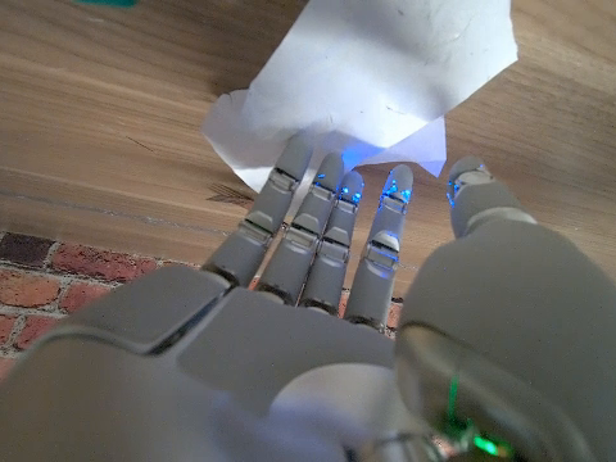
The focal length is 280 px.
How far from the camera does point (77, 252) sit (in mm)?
649

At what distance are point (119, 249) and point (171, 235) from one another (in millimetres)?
228

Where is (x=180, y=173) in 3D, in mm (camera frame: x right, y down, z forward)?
(-119, -50, 290)

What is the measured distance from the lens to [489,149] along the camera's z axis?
18.3 cm

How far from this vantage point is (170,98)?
7.76 inches

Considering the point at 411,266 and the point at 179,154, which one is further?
the point at 411,266

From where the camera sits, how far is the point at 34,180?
0.36m

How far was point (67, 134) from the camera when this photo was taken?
0.26m

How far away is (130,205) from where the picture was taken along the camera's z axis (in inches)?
15.49

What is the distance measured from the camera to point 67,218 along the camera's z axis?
1.593 feet

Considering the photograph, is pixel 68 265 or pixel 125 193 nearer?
pixel 125 193

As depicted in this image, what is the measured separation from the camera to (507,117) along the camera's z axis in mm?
157

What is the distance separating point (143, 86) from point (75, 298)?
0.60 m

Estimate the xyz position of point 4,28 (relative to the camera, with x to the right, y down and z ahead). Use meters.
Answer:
(-0.155, -0.096, 0.172)

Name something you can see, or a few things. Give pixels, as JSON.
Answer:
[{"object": "creased white sheet", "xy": [375, 64]}]

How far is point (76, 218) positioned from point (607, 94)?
610mm

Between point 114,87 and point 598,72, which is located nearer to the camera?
point 598,72

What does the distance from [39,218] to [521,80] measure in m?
0.65
